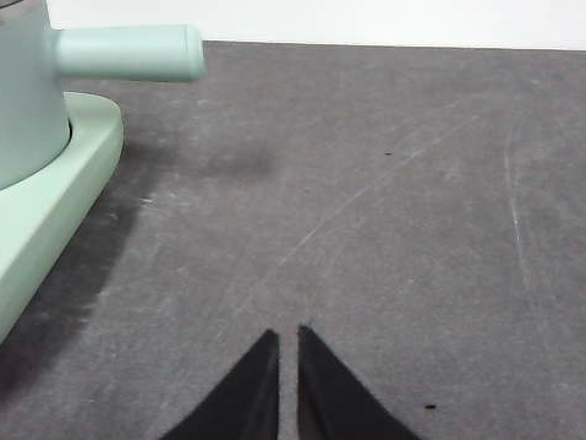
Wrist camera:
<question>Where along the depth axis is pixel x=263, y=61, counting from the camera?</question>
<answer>roughly 0.636 meters</answer>
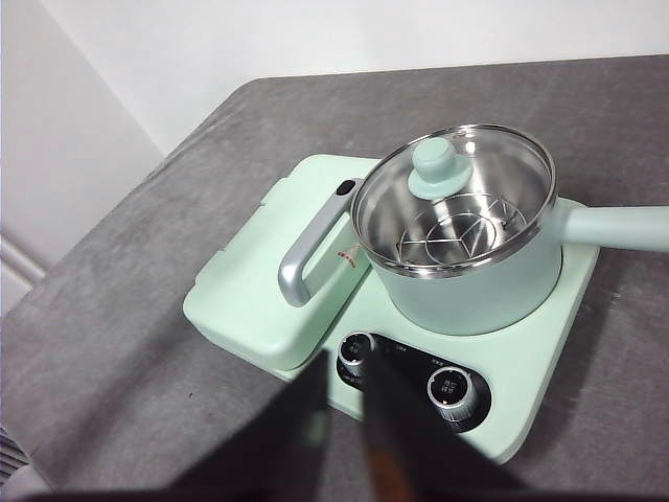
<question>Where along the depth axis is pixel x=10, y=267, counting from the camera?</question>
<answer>roughly 1.358 meters</answer>
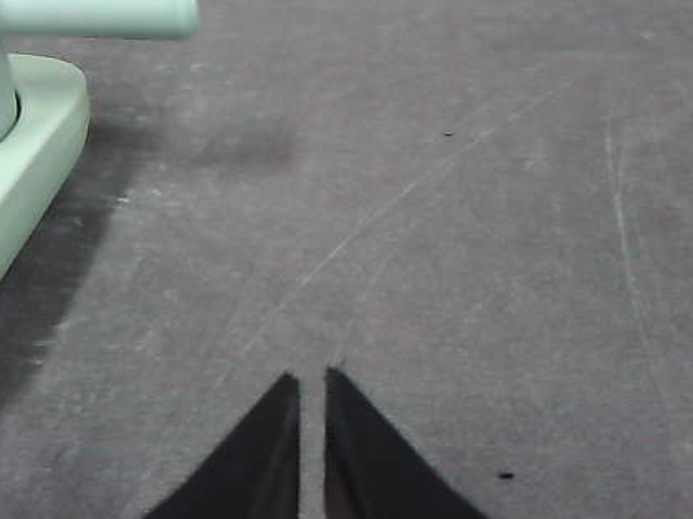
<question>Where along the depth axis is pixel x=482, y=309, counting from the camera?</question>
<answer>roughly 0.324 meters</answer>
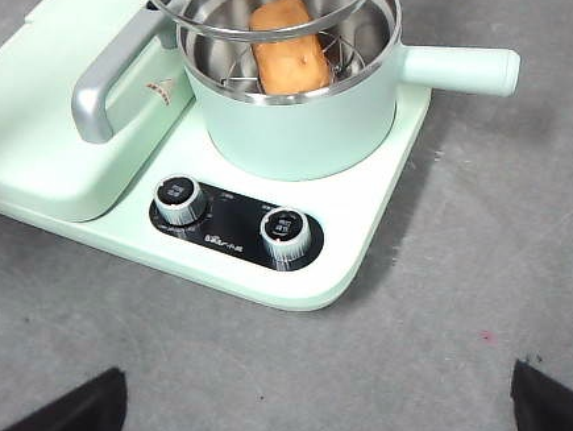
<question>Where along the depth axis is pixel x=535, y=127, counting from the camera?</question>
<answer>roughly 0.522 meters</answer>
